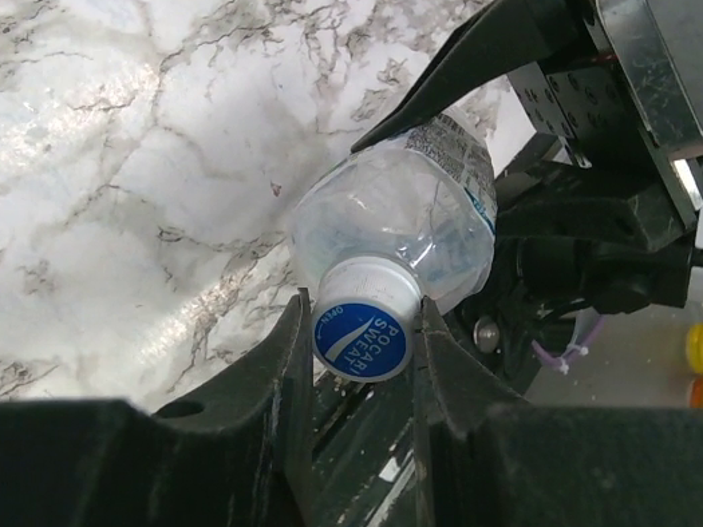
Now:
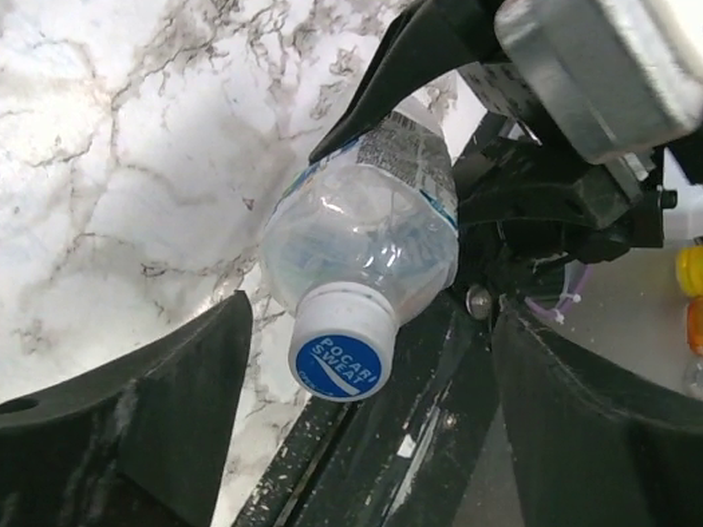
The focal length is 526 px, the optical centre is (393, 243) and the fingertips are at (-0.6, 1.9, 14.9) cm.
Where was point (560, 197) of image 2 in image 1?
[610, 214]
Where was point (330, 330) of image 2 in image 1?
[356, 298]
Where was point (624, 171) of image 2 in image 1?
[682, 196]
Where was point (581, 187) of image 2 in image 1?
[636, 204]
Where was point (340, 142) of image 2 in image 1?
[388, 134]
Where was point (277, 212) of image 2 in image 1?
[312, 189]
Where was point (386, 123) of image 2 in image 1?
[437, 122]
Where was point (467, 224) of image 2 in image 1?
[503, 236]
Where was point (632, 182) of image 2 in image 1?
[689, 208]
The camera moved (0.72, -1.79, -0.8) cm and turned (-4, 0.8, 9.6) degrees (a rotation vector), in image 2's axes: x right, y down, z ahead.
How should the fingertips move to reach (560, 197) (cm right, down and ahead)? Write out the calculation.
In image 1: (610, 214)
Lens distortion: small
Without the rotation = (610, 214) rotated by (4, -0.8, -9.6) degrees = (592, 142)
Shift in y = 142 − 197 = -55 px
Pixels from centre = 142 − 243 = -101 px
Depth = (focal length × move down − pixels from centre × move ahead) / shift = (526 × (-1.79) − (-101) × (-0.8)) / (-55) = (-941.54 − 80.8) / (-55) = -1022.34 / (-55) = 18.6 cm
Right of the camera = (x − centre x) × depth / focal length = (560 − 393) × 18.6 / 526 = 5.9 cm
Down from the camera = (y − centre y) × depth / focal length = (197 − 243) × 18.6 / 526 = -1.6 cm
Offset = (right, down, depth) − fingertips = (5.9, -1.6, 18.6) − (-0.6, 1.9, 14.9) = (6.5, -3.5, 3.7) cm
Is that point where the fingertips would close? no
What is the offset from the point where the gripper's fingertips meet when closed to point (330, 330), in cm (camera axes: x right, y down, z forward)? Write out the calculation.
In image 1: (356, 298)
Lens distortion: small
Without the rotation = (356, 298) rotated by (4, -0.8, -9.6) degrees = (355, 267)
Shift in y = 267 − 330 = -63 px
Pixels from centre = 267 − 243 = 24 px
Depth = (focal length × move down − pixels from centre × move ahead) / shift = (526 × (-1.79) − 24 × (-0.8)) / (-63) = (-941.54 − (-19.2)) / (-63) = -922.34 / (-63) = 14.6 cm
Right of the camera = (x − centre x) × depth / focal length = (330 − 393) × 14.6 / 526 = -1.7 cm
Down from the camera = (y − centre y) × depth / focal length = (330 − 243) × 14.6 / 526 = 2.4 cm
Offset = (right, down, depth) − fingertips = (-1.7, 2.4, 14.6) − (-0.6, 1.9, 14.9) = (-1.1, 0.5, -0.3) cm
Is that point where the fingertips would close? yes
